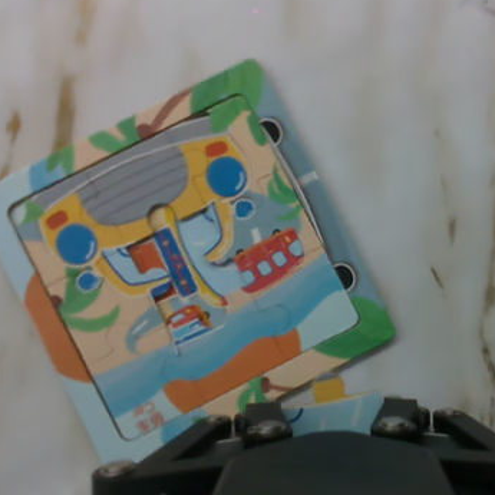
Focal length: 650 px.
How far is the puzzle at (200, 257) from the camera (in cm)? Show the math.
True size ≈ 14.5 cm
Edge pixels: (42, 337), (326, 195)
Apparent size = √((326 − 42)² + (337 − 195)²) = 318 px
Depth = focal length × true size ÷ apparent size = 650 × 14.5 ÷ 318 = 29.6 cm
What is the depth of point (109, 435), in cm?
29.8
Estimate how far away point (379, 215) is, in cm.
30.7
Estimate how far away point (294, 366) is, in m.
0.30
